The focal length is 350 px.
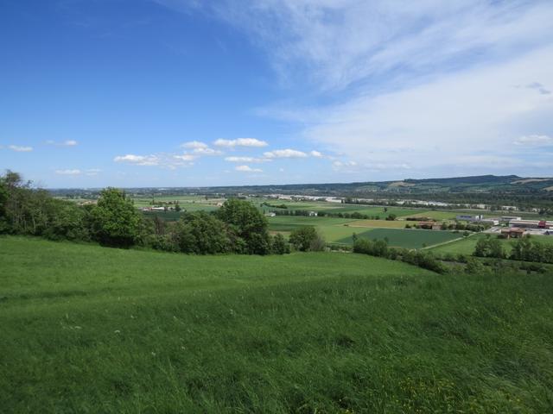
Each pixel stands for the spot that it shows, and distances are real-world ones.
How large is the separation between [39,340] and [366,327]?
316 inches

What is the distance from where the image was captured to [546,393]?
4086mm

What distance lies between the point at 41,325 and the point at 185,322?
4406 mm

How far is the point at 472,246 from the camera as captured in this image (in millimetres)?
72500

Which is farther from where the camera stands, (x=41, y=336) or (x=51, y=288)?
(x=51, y=288)

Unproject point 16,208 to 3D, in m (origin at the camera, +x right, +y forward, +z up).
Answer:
(-31.97, 43.53, -0.16)

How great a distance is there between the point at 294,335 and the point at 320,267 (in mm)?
29538

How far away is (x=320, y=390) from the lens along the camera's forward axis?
4777mm

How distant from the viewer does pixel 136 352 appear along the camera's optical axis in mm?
7457

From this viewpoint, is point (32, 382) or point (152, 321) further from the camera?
point (152, 321)

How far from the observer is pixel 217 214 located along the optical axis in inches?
2233

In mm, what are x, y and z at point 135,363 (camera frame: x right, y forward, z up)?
(-2699, 6754, -2996)

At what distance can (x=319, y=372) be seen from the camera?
5.19 m

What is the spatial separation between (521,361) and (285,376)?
338 centimetres

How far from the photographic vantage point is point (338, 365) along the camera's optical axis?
5367mm

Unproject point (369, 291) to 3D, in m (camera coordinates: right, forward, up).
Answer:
(3.08, 11.73, -2.79)

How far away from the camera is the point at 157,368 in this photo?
646cm

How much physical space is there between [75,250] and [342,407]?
3602cm

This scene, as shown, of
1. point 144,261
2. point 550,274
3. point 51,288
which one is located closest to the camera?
point 550,274

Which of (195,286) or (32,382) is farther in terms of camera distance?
(195,286)

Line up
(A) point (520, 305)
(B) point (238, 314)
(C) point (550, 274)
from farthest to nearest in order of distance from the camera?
(C) point (550, 274) → (B) point (238, 314) → (A) point (520, 305)

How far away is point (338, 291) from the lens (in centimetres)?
1212

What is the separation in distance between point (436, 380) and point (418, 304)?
4659mm
